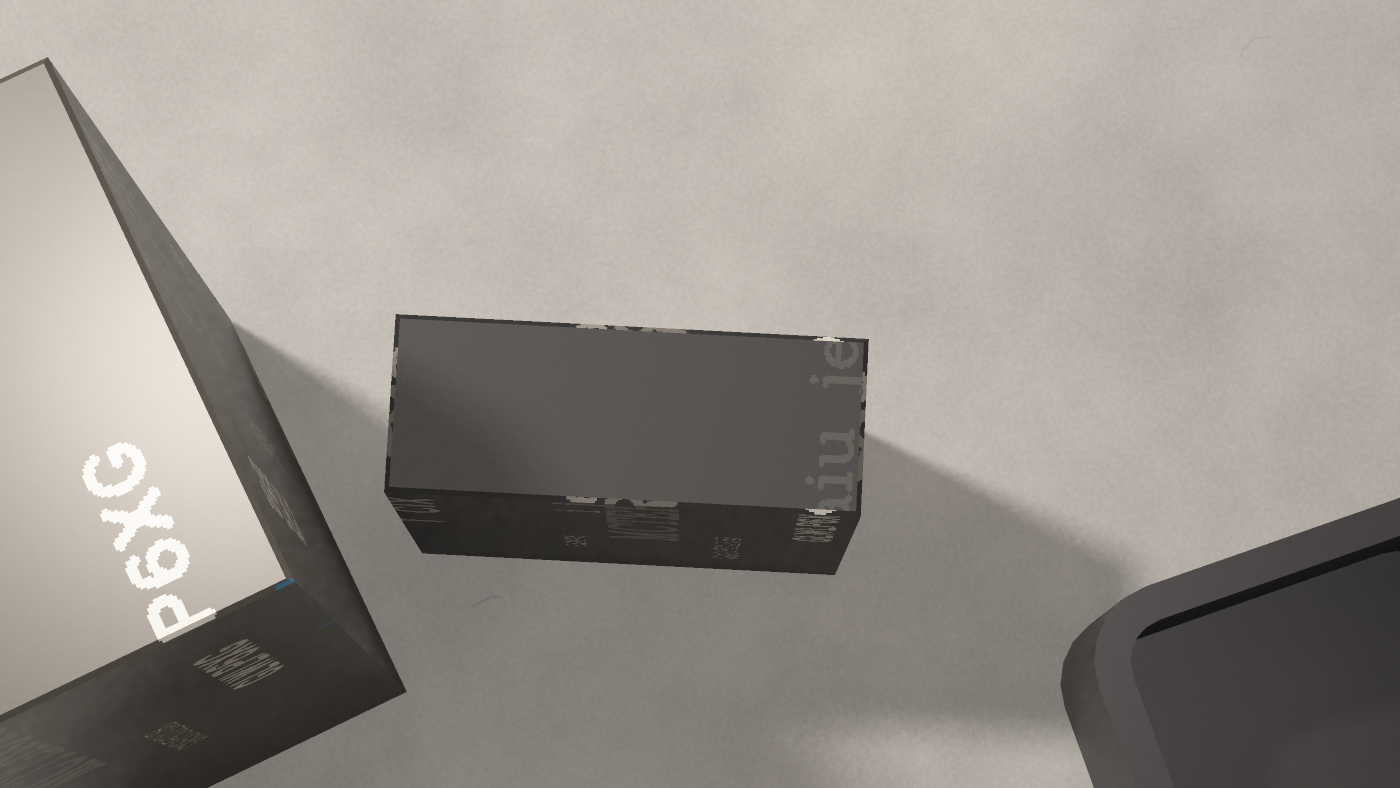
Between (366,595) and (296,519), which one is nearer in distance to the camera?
(296,519)

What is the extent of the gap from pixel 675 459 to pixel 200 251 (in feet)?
0.450

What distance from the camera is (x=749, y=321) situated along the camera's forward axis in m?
0.682

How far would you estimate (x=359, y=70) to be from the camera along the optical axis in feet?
2.260

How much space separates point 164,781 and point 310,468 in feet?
0.252

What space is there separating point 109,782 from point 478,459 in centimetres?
7.8

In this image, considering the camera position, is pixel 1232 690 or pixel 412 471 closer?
pixel 412 471

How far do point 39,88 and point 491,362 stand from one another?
0.125 meters

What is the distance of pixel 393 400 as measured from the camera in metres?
0.586

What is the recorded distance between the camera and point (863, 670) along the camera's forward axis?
0.673m

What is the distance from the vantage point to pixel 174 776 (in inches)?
24.55

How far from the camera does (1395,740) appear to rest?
26.34 inches

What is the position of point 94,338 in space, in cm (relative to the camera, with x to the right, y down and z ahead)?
(-7.7, -0.7, 47.4)

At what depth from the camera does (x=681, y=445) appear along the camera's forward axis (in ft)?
1.919

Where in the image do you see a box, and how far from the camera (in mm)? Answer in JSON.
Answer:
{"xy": [626, 443], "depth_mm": 585}

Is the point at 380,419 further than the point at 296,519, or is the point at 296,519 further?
the point at 380,419

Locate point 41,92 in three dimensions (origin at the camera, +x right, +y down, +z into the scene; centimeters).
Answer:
(-8.5, -3.9, 47.8)

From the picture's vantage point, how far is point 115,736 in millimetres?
535
